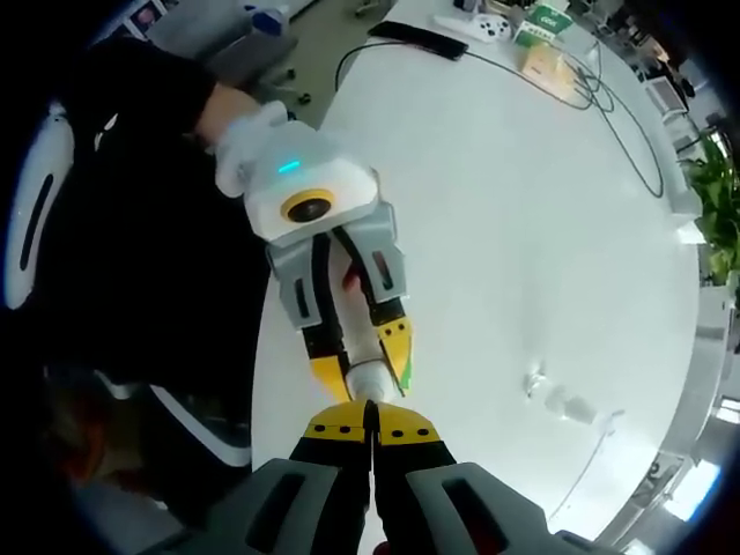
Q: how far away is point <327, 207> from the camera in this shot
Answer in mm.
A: 116 mm
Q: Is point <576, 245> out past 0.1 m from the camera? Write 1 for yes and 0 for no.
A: 1
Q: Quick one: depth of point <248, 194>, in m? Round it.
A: 0.10 m
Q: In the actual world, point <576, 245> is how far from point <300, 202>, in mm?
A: 334 mm
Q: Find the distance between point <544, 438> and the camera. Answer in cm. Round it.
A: 24 cm
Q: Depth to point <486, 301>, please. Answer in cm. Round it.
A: 24 cm
